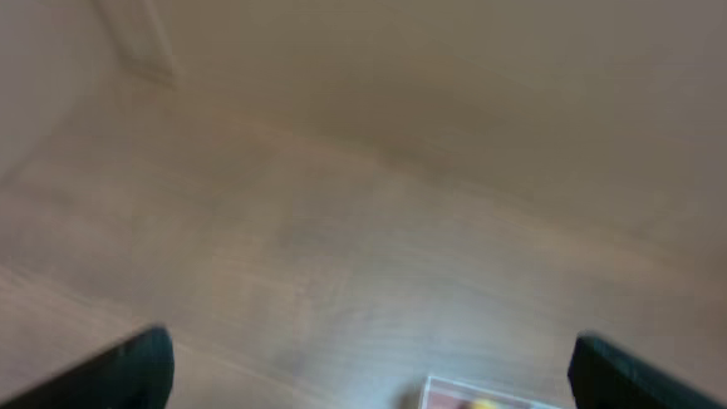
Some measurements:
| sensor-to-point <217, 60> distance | 25.1 inches. |
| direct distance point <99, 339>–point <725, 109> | 30.6 inches. |
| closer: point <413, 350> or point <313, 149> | Point <413, 350>. |
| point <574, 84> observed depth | 18.3 inches. |
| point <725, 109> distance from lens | 16.9 inches. |
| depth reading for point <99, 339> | 20.2 inches. |
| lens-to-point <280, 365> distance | 20.6 inches. |
